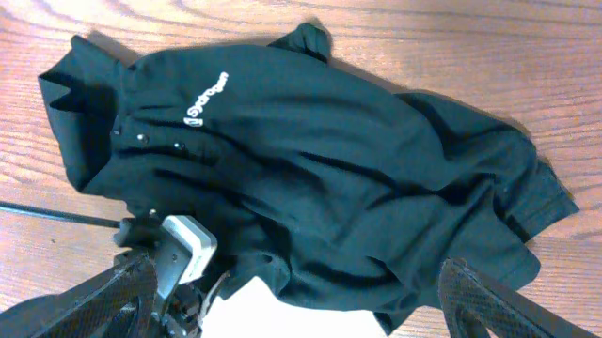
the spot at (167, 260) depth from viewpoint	23.3 cm.
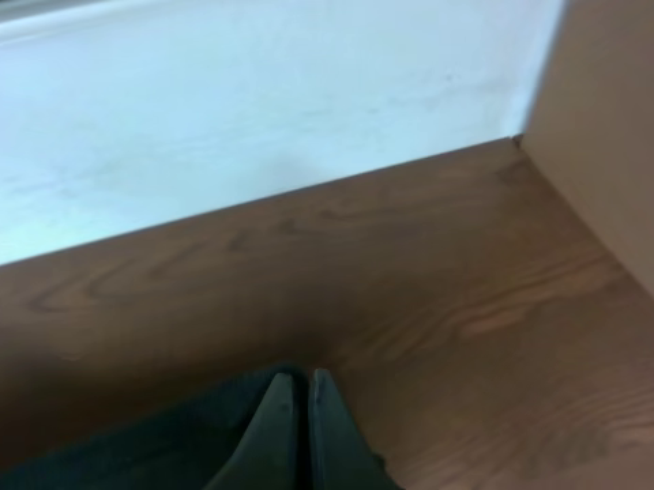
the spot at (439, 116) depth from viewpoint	75.9 cm.
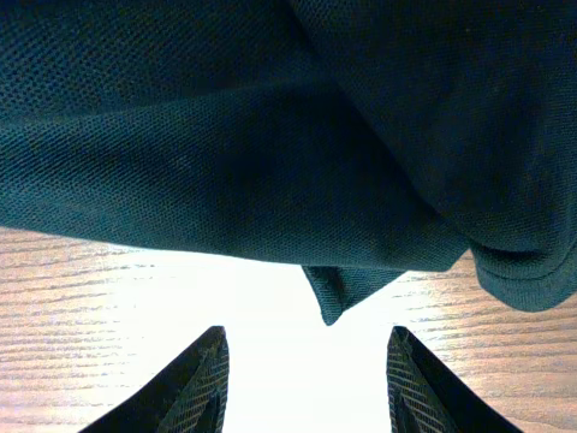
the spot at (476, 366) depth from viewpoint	14.9 cm.
